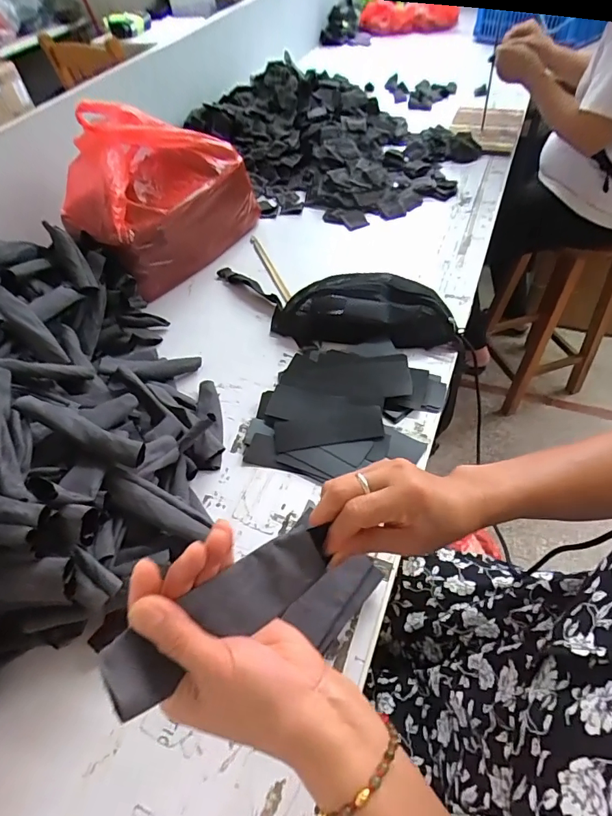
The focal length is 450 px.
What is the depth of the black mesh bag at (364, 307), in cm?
74.6
